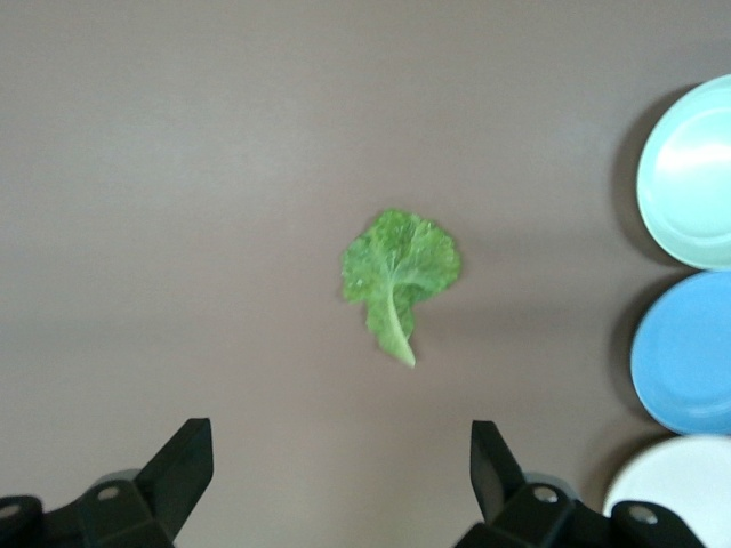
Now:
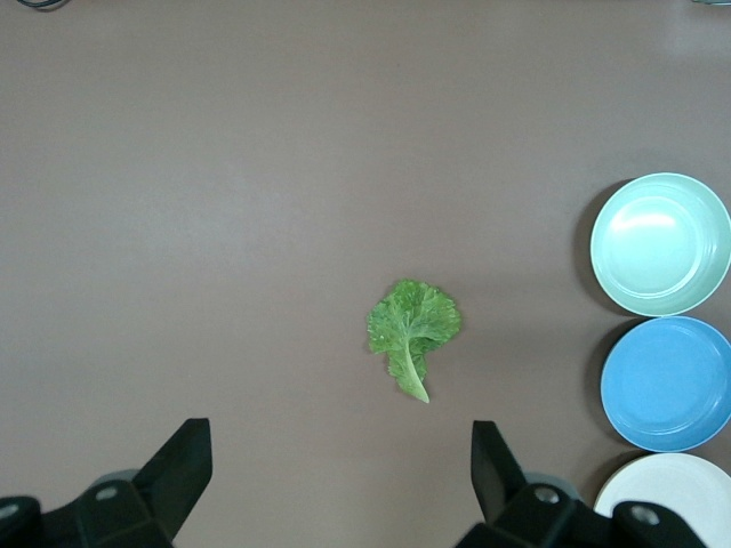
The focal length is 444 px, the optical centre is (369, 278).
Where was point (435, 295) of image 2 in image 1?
[429, 230]
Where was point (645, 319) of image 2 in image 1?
[698, 272]
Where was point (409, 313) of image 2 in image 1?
[395, 253]
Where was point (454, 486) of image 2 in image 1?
[441, 463]
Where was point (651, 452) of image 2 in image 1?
[683, 434]
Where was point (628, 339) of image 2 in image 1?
[673, 298]
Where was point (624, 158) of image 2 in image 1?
[697, 52]
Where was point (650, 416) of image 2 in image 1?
[688, 391]
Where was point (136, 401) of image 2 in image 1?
[56, 350]
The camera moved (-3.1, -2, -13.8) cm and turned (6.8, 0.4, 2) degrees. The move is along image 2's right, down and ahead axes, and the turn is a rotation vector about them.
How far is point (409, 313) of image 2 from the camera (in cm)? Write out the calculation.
In image 1: (395, 253)
Lens distortion: small
Without the rotation = (395, 253) rotated by (-6.8, -0.4, -2) degrees = (392, 305)
Disparity in x = 392 − 409 = -17 px
Pixels from centre = 392 − 369 = 23 px
Depth = (focal length × move right − pixels from centre × move ahead) / disparity = (444 × (-3.1) − 23 × (-13.8)) / (-17) = (-1376.4 − (-317.4)) / (-17) = -1059 / (-17) = 62.3 cm
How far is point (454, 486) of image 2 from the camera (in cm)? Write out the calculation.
In image 1: (441, 463)
Lens distortion: small
Without the rotation = (441, 463) rotated by (-6.8, -0.4, -2) degrees = (450, 525)
Disparity in y = 525 − 486 = 39 px
Pixels from centre = 525 − 278 = 247 px
Depth = (focal length × move down − pixels from centre × move ahead) / disparity = (444 × (-2) − 247 × (-13.8)) / 39 = (-888 − (-3408.6)) / 39 = 2520.6 / 39 = 64.6 cm
